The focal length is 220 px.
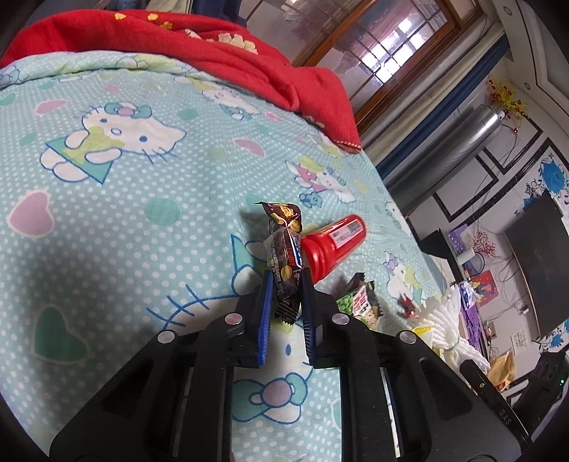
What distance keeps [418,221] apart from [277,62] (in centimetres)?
254.5

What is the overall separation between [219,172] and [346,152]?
34.7cm

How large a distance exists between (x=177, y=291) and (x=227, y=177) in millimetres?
101

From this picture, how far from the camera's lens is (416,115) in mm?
1505

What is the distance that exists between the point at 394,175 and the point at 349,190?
7.488 ft

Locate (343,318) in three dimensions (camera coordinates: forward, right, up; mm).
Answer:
(76, 23, -35)

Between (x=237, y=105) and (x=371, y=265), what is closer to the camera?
(x=371, y=265)

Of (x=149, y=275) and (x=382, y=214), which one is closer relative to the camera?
(x=149, y=275)

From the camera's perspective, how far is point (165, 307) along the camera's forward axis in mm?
90

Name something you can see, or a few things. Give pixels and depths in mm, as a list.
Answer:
- red plastic bottle [331,245]: 147 mm
- dark brown crinkled snack wrapper [285,263]: 120 mm

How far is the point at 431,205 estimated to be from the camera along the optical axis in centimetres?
212.8

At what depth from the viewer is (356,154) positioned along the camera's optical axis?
0.46 meters

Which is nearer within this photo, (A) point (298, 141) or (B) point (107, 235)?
(B) point (107, 235)

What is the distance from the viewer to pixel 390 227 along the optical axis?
33.7cm

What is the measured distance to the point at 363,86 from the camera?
5.175 feet

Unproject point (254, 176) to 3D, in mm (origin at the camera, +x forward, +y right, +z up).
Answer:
(192, -27, 45)

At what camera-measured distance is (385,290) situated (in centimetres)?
21.7

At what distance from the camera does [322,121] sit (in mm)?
393
